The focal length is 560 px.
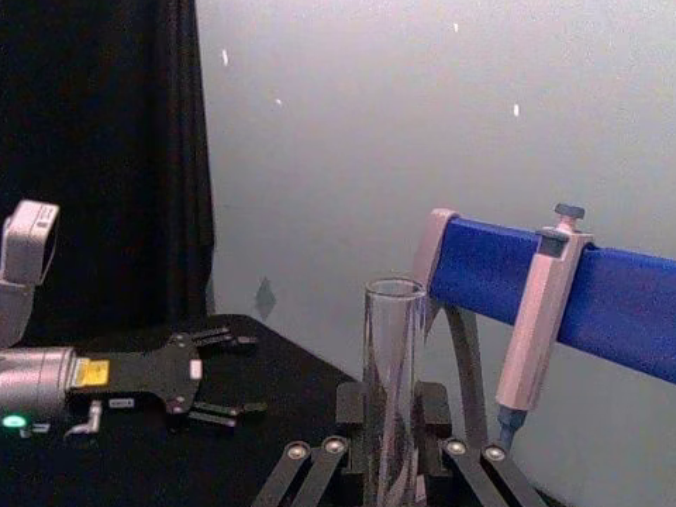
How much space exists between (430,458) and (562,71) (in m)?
0.423

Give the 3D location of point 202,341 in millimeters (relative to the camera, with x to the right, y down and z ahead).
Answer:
(-120, 78, 505)

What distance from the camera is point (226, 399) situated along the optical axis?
713 millimetres

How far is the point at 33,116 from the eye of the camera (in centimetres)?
92.3

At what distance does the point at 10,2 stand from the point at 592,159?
90.1 cm

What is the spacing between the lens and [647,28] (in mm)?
402

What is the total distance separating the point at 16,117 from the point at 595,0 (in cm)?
87.5

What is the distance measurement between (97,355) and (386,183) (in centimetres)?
36.9

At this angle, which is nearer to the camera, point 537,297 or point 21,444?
point 537,297

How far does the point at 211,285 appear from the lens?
3.712ft

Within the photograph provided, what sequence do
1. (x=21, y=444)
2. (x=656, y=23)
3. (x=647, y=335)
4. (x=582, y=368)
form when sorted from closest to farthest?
(x=647, y=335) → (x=656, y=23) → (x=582, y=368) → (x=21, y=444)

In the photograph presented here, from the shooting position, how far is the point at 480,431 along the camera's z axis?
0.553 metres

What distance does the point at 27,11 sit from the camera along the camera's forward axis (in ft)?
2.913

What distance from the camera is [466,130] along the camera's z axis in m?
0.560

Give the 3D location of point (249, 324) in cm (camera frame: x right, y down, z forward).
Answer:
(-14.9, 12.0, 96.3)

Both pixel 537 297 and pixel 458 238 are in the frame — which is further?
pixel 458 238

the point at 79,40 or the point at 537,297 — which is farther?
the point at 79,40

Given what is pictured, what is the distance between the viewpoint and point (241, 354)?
517mm

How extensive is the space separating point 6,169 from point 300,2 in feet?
1.823

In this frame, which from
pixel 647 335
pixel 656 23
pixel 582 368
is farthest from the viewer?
pixel 582 368

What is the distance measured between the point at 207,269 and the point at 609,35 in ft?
2.839

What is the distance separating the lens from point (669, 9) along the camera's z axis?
38.7 centimetres

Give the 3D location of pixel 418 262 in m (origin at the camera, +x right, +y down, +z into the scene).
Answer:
(0.069, 0.007, 0.466)
